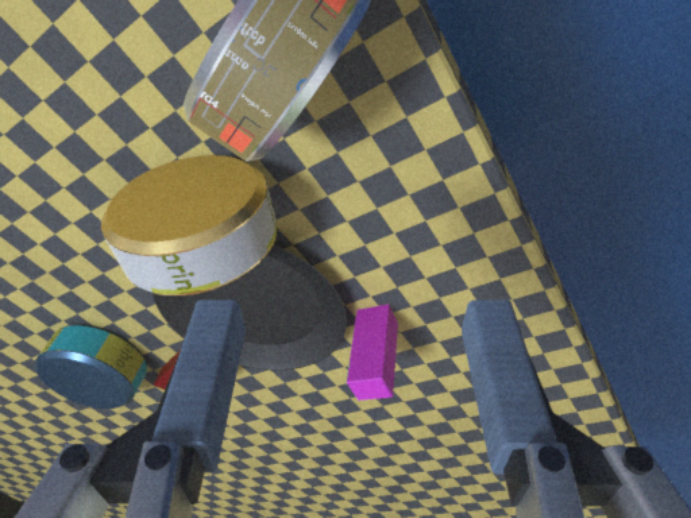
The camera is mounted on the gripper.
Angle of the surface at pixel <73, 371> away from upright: 90 deg
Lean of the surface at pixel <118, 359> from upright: 0 deg
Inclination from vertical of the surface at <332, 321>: 64 deg
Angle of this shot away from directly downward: 43 deg
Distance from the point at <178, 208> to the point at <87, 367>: 23.2 cm
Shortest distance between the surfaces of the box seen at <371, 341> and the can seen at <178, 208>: 10.3 cm
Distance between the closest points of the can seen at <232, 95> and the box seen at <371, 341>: 15.9 cm
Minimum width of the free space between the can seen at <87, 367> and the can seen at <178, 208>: 16.7 cm
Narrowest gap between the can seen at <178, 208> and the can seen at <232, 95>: 2.7 cm
